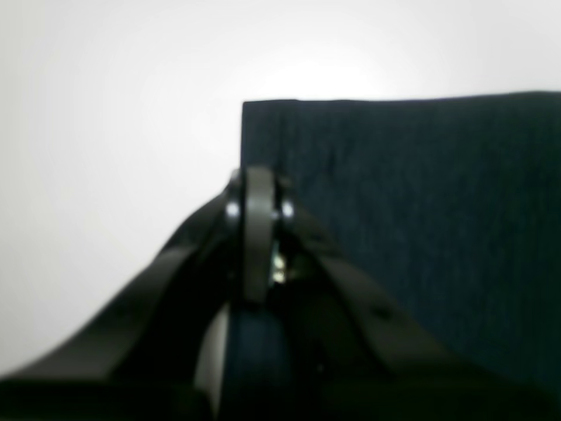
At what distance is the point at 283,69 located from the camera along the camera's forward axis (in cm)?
12.7

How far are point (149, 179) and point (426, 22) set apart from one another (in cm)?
12.3

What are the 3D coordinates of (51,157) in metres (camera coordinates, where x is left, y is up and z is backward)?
(0.100, 0.023, -0.130)

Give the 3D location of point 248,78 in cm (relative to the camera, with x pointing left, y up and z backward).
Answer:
(1.3, 5.3, -12.7)

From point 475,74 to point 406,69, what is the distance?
0.02 meters

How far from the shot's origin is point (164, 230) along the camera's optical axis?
0.12 m

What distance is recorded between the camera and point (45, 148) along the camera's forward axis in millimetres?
131

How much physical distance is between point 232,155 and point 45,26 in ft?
0.37

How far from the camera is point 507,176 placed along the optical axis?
0.13 meters

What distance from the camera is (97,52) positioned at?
5.31 inches

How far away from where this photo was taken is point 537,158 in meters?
0.13

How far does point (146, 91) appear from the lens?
13.0 cm

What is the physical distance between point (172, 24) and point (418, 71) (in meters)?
0.10

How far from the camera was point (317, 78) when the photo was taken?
0.13 m
